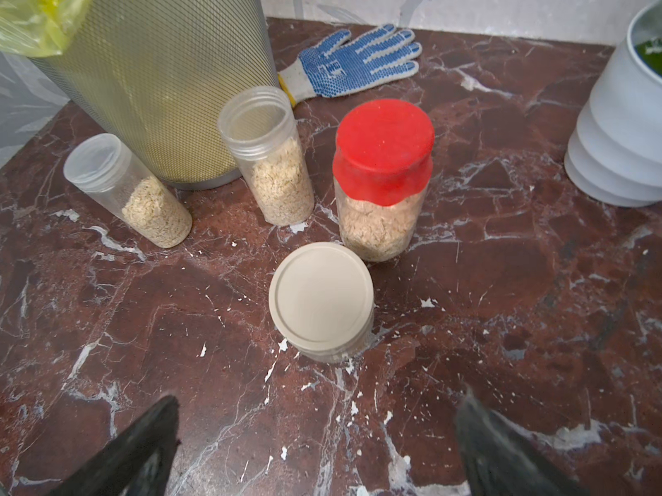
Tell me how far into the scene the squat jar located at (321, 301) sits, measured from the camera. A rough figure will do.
20 cm
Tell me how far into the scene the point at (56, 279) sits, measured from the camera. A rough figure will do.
33 cm
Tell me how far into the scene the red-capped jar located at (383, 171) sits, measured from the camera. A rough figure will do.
18 cm
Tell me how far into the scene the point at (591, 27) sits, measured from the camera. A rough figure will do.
40 cm
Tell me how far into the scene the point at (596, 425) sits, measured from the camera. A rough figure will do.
22 cm
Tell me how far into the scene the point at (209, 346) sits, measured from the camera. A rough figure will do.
28 cm
